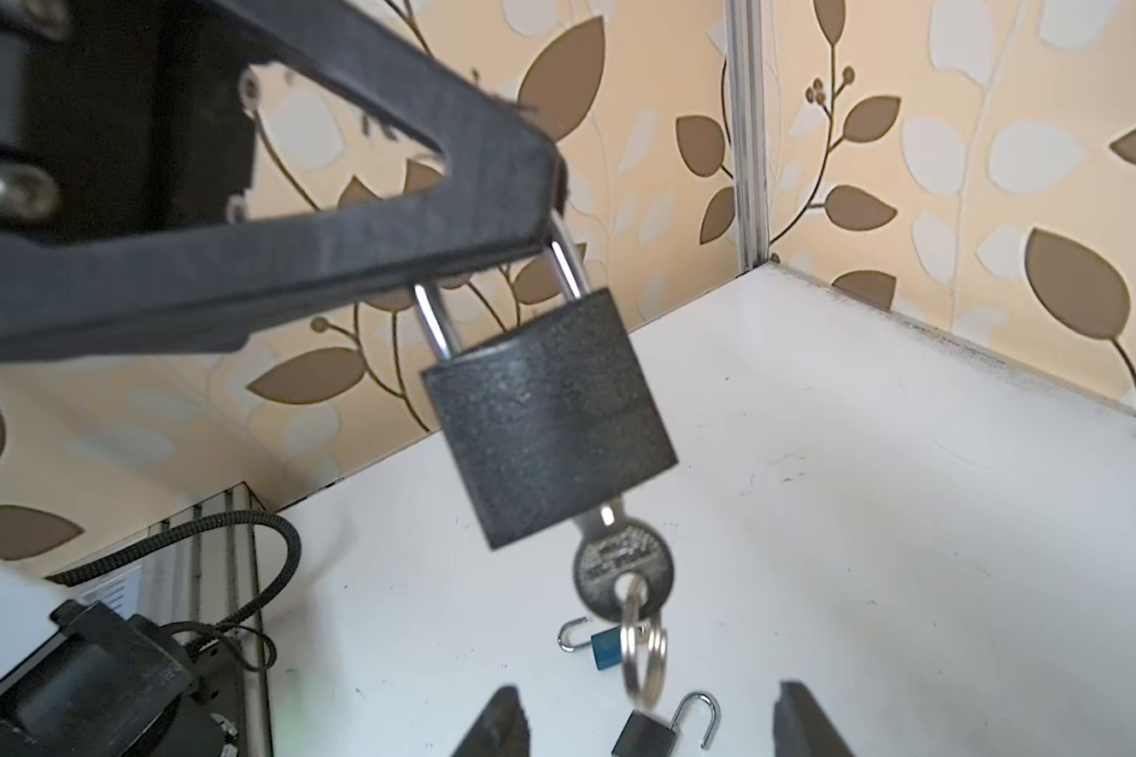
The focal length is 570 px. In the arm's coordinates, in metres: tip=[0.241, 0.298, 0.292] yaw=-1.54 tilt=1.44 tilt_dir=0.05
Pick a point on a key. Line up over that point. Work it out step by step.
Key: at (620, 557)
Going straight down, the gripper lands: below the image
Offset right in the image ≈ -0.002 m
Offset up in the image ≈ 0.012 m
Image right, in the arm's axes = (cos(yaw), sin(yaw)) = (cos(-1.54), sin(-1.54)) = (0.031, -1.000)
Image up, in the arm's axes = (-sin(yaw), cos(yaw)) = (1.000, 0.031)
Move = offset right * image right + offset up * image up = -0.002 * (0.031, -1.000) + 0.012 * (1.000, 0.031) = (0.012, 0.002) m
New position = tip + move = (0.241, 0.298) + (0.012, 0.002) = (0.253, 0.300) m
Length of the move = sqrt(0.012^2 + 0.002^2) = 0.012 m
Lined up already (within 0.02 m)? 0.012 < 0.02, so yes
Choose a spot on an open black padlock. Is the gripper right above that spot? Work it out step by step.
Open black padlock: at (646, 741)
Going straight down, the gripper lands: below the image
Offset right in the image ≈ -0.037 m
Offset up in the image ≈ 0.128 m
Image right, in the arm's axes = (cos(yaw), sin(yaw)) = (cos(-1.54), sin(-1.54)) = (0.031, -1.000)
Image up, in the arm's axes = (-sin(yaw), cos(yaw)) = (1.000, 0.031)
Move = offset right * image right + offset up * image up = -0.037 * (0.031, -1.000) + 0.128 * (1.000, 0.031) = (0.127, 0.041) m
New position = tip + move = (0.241, 0.298) + (0.127, 0.041) = (0.368, 0.339) m
Length of the move = sqrt(0.127^2 + 0.041^2) = 0.133 m
Lined up (within 0.02 m)? 0.133 >= 0.02, so no
